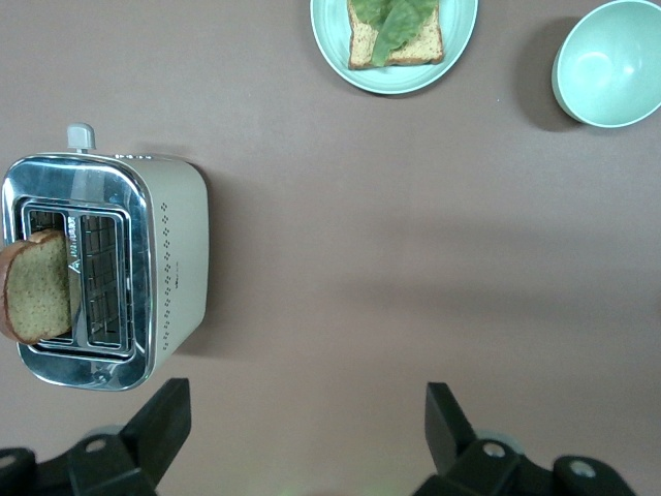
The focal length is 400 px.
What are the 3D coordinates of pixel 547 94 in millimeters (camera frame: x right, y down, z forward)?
(273, -202, 507)

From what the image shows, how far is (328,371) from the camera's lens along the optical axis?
0.61m

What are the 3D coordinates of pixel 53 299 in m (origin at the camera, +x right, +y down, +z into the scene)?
(-0.285, 0.047, 0.403)

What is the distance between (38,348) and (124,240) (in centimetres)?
16.1

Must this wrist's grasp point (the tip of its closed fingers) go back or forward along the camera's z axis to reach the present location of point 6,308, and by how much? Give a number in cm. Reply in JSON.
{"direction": "forward", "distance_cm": 19.0}

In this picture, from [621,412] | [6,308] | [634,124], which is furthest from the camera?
[621,412]

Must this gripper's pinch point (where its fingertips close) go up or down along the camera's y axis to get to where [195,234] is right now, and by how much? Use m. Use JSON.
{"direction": "up", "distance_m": 0.085}

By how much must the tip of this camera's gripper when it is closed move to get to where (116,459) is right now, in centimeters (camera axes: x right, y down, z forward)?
(-4.4, -1.1, -6.6)

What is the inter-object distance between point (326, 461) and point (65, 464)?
0.61 metres

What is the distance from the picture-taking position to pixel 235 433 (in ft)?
2.09

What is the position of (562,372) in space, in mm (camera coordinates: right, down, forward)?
(338, 177, 586)

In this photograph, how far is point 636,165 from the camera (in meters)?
0.52

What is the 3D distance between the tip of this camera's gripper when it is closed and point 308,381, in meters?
0.47

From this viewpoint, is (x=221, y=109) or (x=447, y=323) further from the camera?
(x=447, y=323)

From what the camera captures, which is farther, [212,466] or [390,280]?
[212,466]

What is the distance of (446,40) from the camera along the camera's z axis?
48.9 cm

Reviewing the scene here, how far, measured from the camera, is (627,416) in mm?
596

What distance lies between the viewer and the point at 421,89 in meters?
0.51

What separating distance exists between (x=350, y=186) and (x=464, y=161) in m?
0.15

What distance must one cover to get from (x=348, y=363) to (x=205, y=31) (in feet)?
1.63

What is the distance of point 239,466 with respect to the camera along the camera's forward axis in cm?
65.2

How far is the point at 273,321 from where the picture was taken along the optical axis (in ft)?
1.95

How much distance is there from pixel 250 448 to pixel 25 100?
606 millimetres

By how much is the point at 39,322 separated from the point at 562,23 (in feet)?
2.23

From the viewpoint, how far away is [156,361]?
438mm

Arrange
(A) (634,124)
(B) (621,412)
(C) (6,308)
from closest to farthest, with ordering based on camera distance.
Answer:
(C) (6,308)
(A) (634,124)
(B) (621,412)

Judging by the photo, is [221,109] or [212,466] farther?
[212,466]
